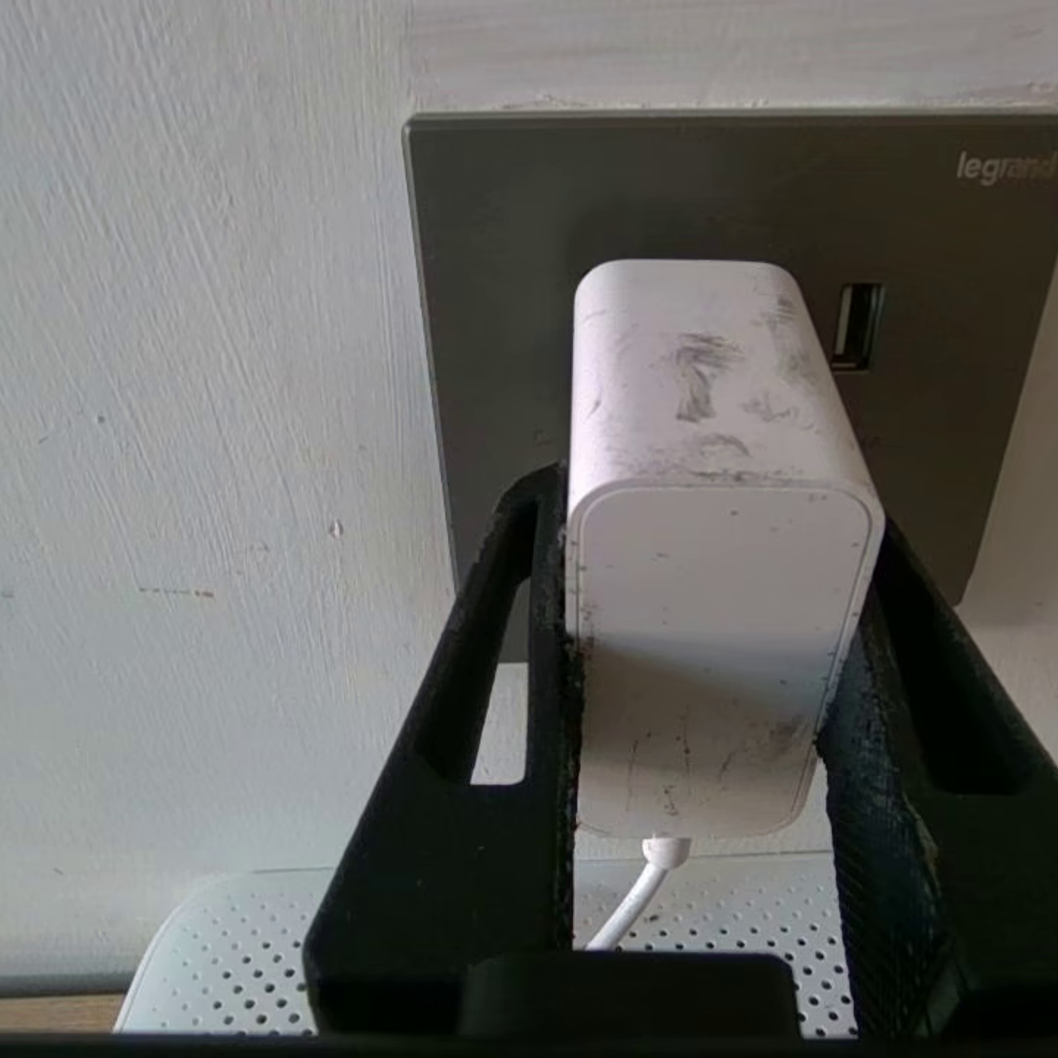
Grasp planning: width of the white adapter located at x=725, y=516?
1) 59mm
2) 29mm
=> 2
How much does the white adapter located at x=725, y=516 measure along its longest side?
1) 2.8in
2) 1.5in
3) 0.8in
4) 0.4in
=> 1
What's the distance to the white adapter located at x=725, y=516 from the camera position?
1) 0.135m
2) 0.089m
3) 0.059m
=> 2
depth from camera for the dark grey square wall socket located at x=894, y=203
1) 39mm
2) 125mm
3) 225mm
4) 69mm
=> 2
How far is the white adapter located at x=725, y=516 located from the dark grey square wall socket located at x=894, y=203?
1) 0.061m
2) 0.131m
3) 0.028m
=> 1
